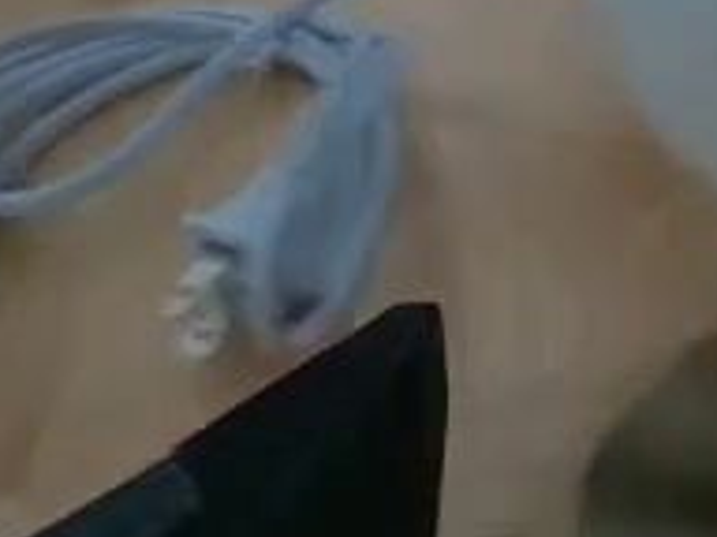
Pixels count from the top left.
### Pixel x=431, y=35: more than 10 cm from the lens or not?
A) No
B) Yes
B

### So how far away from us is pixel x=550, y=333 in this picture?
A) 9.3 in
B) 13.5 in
A

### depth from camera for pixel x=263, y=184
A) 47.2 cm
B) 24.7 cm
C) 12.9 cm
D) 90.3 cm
B

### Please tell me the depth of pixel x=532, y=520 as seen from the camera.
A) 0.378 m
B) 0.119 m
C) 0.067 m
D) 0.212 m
D

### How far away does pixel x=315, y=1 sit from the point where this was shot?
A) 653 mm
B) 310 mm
B

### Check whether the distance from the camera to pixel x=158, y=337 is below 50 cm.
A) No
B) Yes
B

